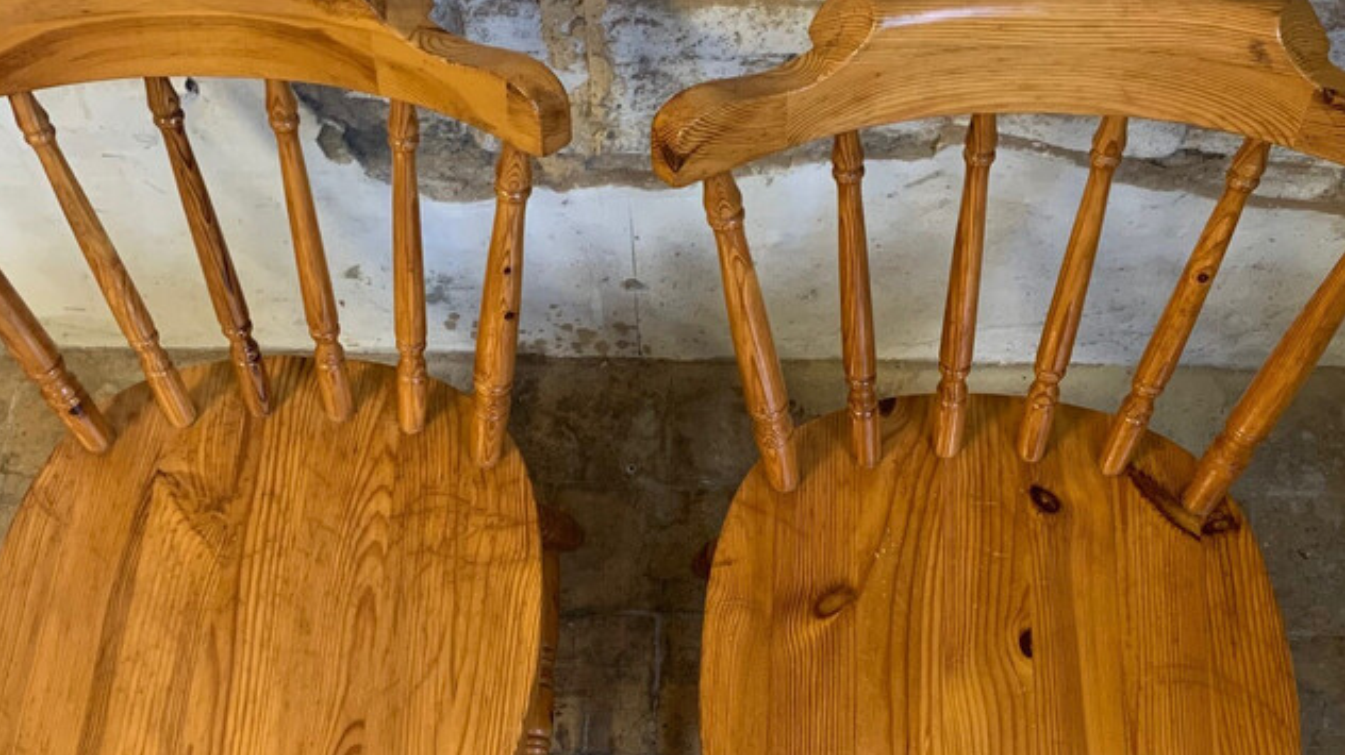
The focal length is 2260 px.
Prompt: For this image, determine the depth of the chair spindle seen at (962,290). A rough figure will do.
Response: About 1.49 m

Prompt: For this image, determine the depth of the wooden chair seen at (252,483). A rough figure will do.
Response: About 1.56 m

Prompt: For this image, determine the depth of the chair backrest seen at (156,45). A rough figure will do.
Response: About 1.40 m

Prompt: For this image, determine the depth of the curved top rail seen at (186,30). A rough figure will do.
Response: About 1.39 m

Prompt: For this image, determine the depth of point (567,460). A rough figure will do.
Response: About 1.96 m

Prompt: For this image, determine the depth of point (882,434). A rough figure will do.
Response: About 1.57 m

